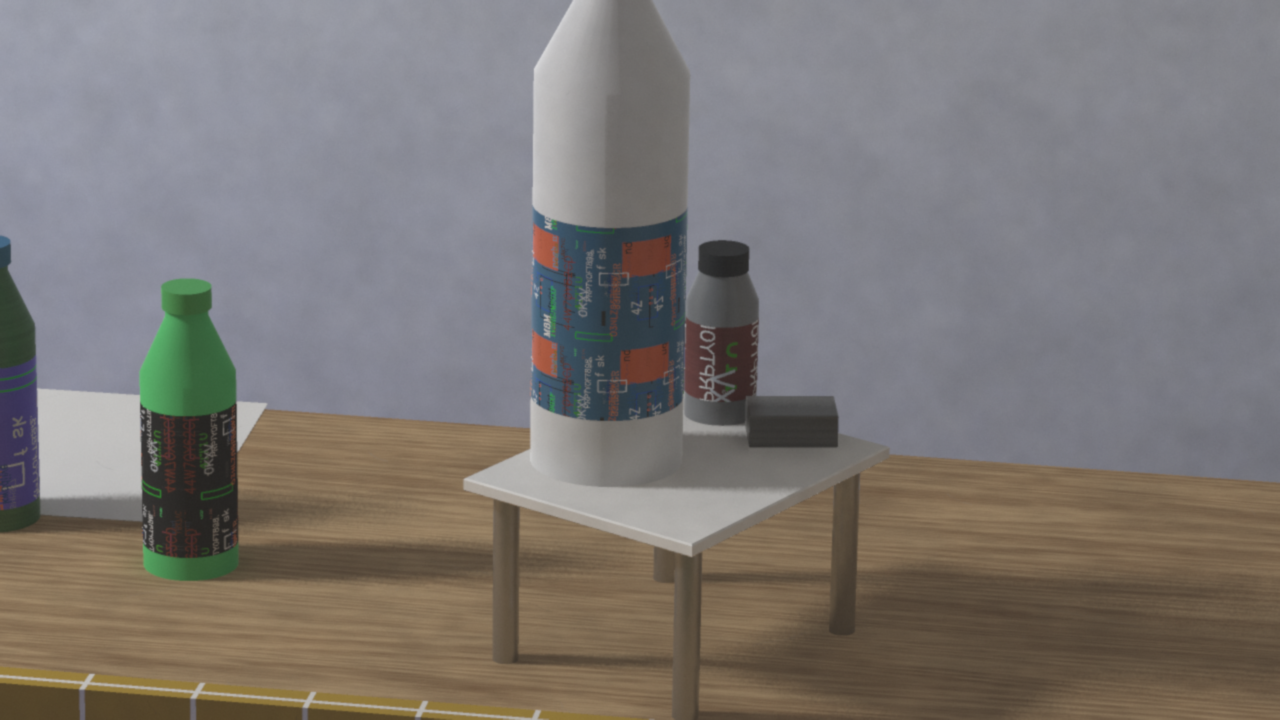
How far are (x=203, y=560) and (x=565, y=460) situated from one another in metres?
0.28

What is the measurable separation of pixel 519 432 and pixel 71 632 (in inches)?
16.83

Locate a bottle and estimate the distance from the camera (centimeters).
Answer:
(721, 336), 270.8 centimeters

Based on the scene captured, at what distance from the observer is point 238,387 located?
134.89 inches

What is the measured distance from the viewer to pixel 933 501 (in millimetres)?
2931

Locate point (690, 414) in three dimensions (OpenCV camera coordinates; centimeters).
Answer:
(3.0, 3.2, 273.4)

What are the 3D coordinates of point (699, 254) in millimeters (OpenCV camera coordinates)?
(35, -62, 2709)

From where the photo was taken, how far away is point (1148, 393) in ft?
10.88

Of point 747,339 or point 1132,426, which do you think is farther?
point 1132,426

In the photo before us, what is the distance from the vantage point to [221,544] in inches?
109.75

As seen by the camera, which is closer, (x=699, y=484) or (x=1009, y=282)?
(x=699, y=484)

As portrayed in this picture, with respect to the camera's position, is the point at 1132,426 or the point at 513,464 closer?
the point at 513,464

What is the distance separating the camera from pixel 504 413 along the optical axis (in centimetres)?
339.9

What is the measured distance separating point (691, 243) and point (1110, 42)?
0.34 m

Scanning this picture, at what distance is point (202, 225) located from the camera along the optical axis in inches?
133.37

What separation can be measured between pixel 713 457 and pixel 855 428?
69.2cm

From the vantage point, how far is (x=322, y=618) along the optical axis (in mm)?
2736

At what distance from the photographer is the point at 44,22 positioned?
335.5cm
